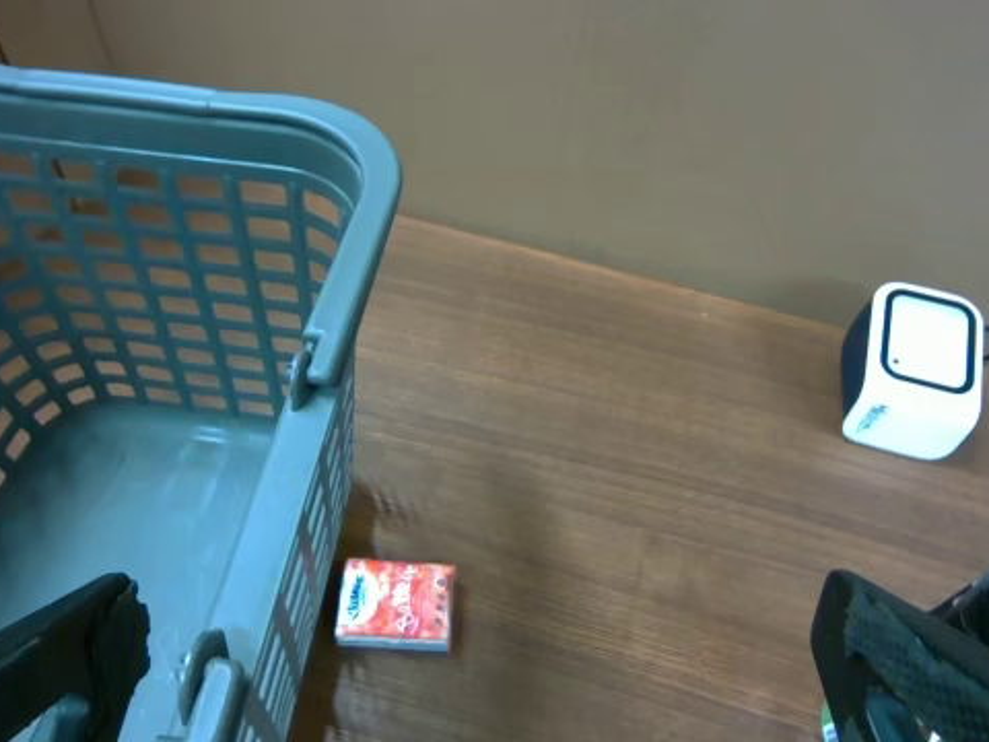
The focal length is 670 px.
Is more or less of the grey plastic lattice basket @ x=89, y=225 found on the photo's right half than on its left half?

less

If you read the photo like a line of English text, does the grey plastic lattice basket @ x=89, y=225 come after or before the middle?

before

